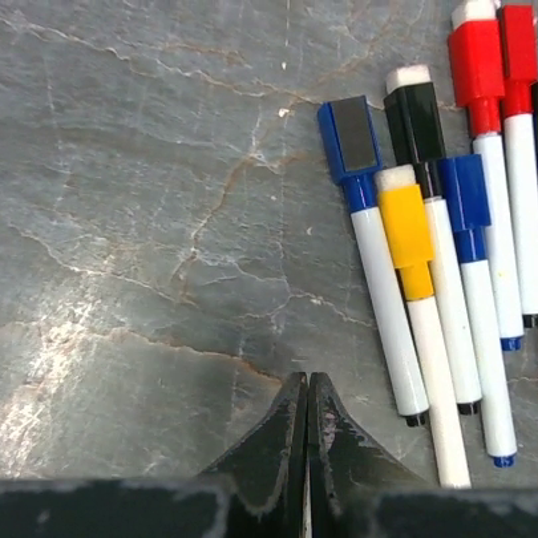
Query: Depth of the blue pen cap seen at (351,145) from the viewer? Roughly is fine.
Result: About 15 cm.
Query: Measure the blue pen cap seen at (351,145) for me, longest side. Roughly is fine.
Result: My estimate is 3 cm.
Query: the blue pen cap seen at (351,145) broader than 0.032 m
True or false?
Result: False
